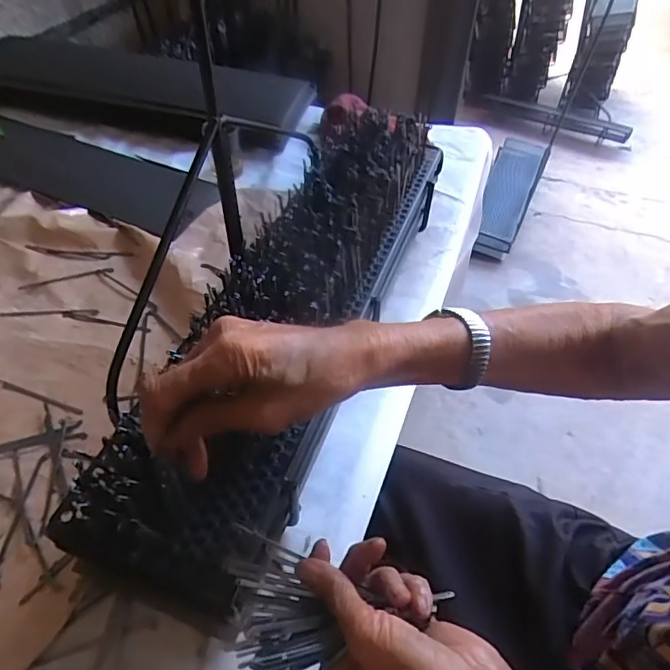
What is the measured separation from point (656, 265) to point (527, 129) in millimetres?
763

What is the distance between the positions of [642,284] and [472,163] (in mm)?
1093

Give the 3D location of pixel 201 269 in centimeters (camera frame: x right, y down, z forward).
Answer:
(-16.8, -8.3, 65.0)

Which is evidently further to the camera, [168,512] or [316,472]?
[316,472]

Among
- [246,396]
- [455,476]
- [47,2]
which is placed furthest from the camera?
[47,2]

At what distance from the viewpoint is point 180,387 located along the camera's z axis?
0.274 meters

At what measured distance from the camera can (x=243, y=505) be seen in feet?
1.228

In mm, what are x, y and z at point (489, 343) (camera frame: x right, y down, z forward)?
(107, 6, 357)

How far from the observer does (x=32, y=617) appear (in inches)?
15.56

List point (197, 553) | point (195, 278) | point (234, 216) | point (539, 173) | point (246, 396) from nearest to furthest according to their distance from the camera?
point (246, 396)
point (197, 553)
point (234, 216)
point (195, 278)
point (539, 173)

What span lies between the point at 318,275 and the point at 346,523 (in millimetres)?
219

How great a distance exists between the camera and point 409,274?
25.79 inches

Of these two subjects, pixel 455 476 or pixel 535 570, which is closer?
pixel 535 570

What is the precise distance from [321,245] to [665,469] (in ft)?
3.025

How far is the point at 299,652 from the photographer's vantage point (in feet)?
0.997

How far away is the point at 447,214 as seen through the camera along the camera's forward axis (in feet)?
2.494

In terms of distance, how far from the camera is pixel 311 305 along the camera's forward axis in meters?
0.440

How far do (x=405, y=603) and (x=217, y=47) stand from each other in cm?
159.9

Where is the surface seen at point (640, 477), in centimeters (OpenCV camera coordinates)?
(61.4, 28.7, 103.6)

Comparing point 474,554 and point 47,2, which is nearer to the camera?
point 474,554

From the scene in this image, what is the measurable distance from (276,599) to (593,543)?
295 mm

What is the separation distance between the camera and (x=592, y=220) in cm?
181.3

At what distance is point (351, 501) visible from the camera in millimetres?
462
